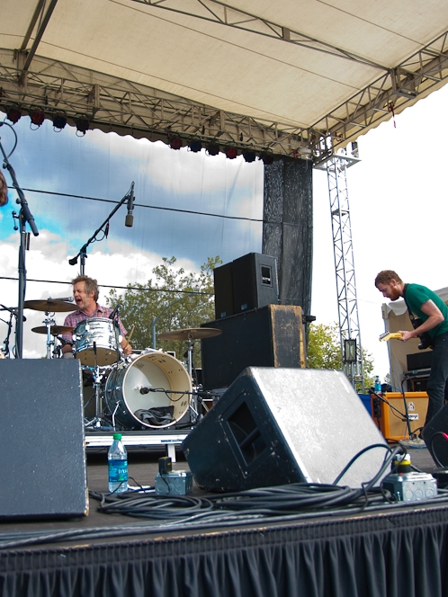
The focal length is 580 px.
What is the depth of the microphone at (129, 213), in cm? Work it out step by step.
Opposite edges: (131, 195), (128, 227)
Physical size across the view ≈ 27.0 cm
Size in pixels = √((131 - 128)² + (227 - 195)²) = 32 px
Distance = focal length × physical size / size in pixels = 580 × 27.0 / 32 = 489.4 cm
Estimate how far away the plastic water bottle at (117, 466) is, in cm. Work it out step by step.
Opposite edges: (116, 432), (118, 492)
Physical size across the view ≈ 21.1 cm
Size in pixels = √((118 - 116)² + (492 - 432)²) = 60 px
Distance = focal length × physical size / size in pixels = 580 × 21.1 / 60 = 204.0 cm
